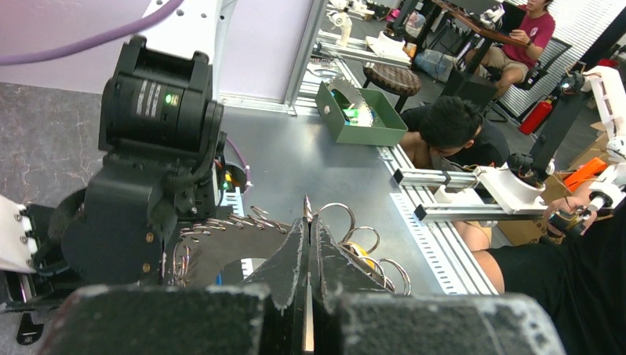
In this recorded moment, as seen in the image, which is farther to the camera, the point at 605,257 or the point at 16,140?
the point at 605,257

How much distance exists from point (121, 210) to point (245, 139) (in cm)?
56.0

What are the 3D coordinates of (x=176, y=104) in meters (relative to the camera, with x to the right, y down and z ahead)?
(-0.096, -0.051, 0.239)

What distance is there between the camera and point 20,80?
65.8 centimetres

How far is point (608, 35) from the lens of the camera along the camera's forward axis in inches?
129.38

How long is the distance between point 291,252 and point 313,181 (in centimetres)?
62.1

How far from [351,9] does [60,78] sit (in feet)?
3.282

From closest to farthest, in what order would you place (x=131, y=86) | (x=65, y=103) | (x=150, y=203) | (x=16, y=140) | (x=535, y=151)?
1. (x=150, y=203)
2. (x=131, y=86)
3. (x=16, y=140)
4. (x=65, y=103)
5. (x=535, y=151)

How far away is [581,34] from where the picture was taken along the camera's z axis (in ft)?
11.269

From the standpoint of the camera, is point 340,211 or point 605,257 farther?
point 605,257

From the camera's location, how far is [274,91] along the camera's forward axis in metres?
0.881

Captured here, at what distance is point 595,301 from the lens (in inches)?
28.45

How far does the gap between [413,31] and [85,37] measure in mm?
3907

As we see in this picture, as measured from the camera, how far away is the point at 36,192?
499 mm

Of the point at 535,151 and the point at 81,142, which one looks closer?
the point at 81,142

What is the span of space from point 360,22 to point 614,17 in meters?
3.372

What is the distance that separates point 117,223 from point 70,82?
25.83 inches

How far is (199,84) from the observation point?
247 millimetres

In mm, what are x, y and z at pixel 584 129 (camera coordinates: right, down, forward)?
(3187, -557, 3922)

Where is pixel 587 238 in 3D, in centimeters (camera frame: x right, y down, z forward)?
(64.3, 14.3, 78.0)

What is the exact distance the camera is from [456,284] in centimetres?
63.0

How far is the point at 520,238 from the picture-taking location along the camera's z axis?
2.040 metres

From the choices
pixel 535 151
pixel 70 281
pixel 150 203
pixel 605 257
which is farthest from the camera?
pixel 535 151
